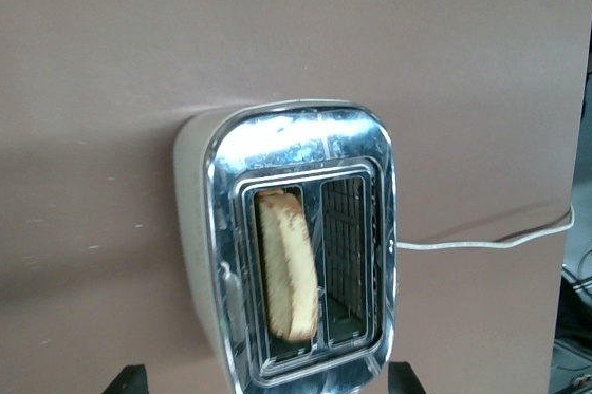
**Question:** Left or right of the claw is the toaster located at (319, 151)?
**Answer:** Pretty sure it's right.

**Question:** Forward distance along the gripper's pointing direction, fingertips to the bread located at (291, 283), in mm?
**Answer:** Looks like 122 mm.

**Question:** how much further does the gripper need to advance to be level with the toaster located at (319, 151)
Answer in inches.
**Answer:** 5.4 in from the fingertips.

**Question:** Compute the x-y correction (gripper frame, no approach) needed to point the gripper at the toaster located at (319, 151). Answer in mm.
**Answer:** Go 29 mm right and 95 mm up.

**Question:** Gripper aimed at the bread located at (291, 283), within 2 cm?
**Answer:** Yes

